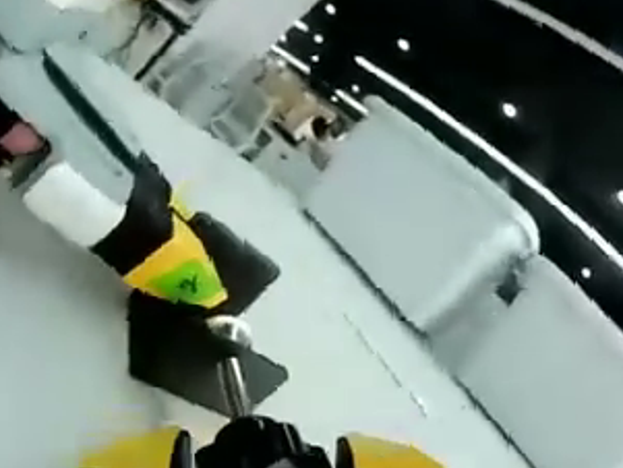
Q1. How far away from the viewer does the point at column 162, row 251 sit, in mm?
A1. It's roughly 146 millimetres from the lens.

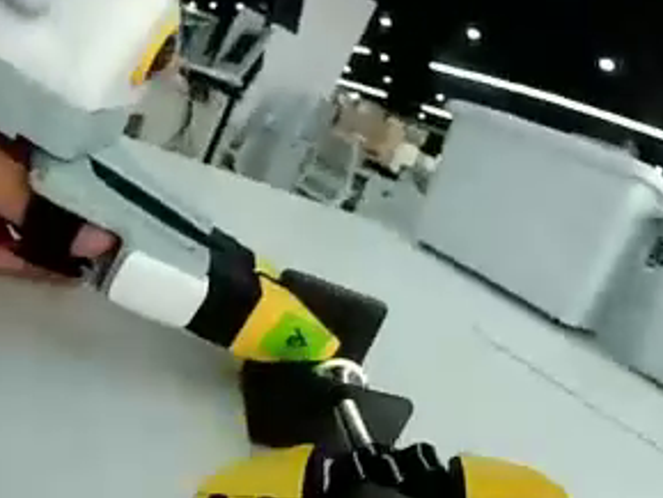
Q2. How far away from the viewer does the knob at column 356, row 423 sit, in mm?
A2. It's roughly 140 millimetres from the lens.

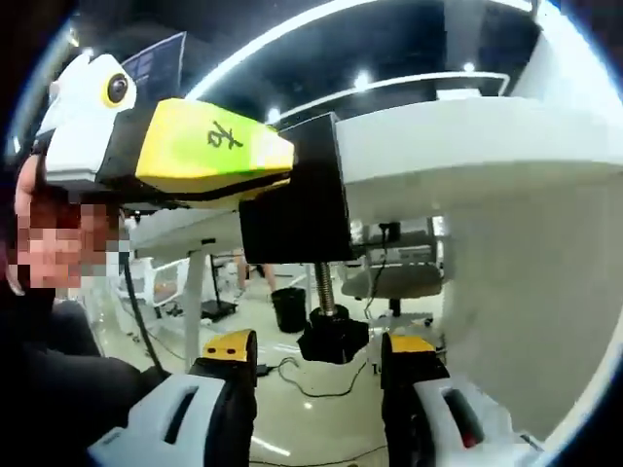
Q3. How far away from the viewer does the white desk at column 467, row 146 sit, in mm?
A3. It's roughly 49 millimetres from the lens.

